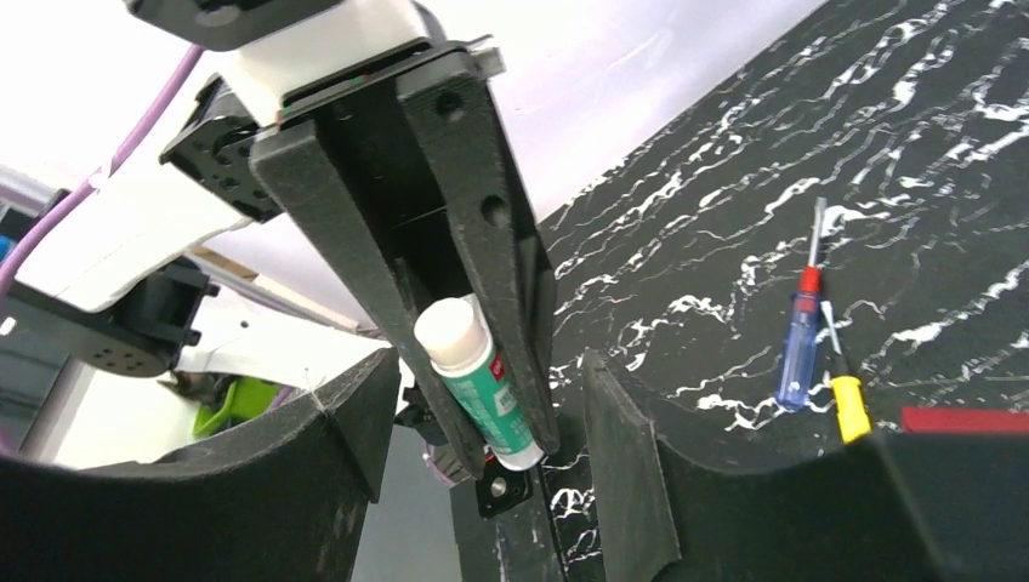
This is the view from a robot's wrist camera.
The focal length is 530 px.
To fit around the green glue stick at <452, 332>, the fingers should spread 1.7 centimeters.
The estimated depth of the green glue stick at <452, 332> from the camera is 14.8 centimeters.
